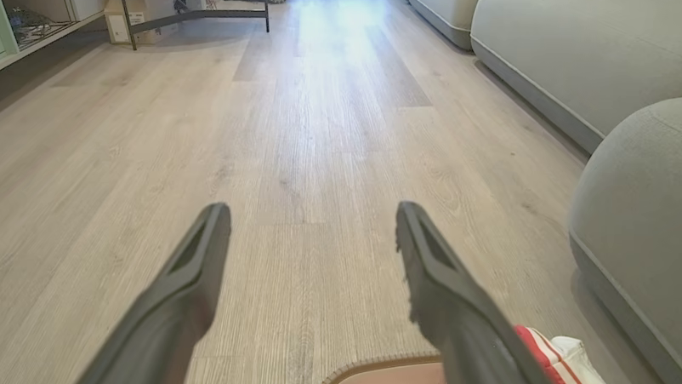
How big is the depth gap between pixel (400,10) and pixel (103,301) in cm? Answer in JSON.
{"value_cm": 192.7}
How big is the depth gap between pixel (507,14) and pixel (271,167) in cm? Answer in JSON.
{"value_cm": 31.6}
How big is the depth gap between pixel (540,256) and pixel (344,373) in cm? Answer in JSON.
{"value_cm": 36.4}
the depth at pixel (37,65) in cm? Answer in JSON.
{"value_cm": 184.2}
